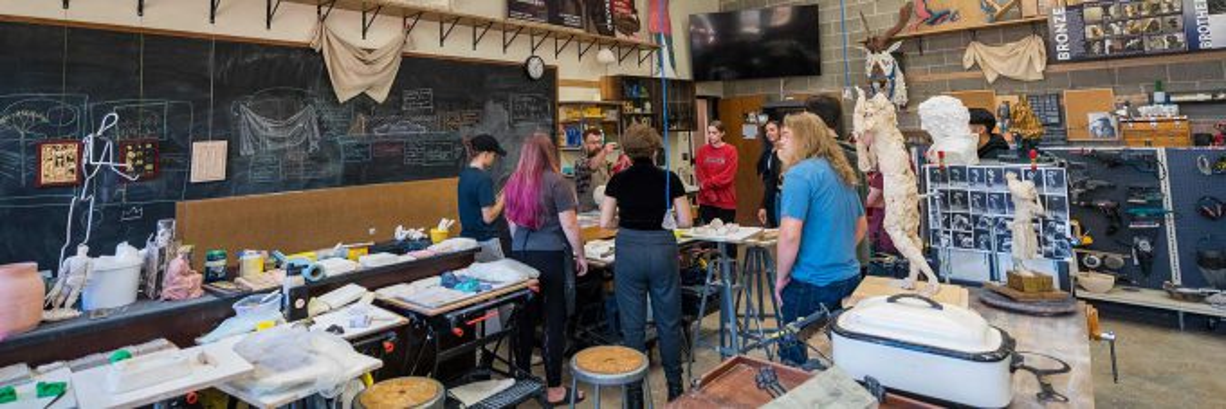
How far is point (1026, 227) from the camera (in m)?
2.018
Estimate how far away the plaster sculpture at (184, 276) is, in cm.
222.9
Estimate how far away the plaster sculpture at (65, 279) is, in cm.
203.7
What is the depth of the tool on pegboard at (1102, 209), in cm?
417.2
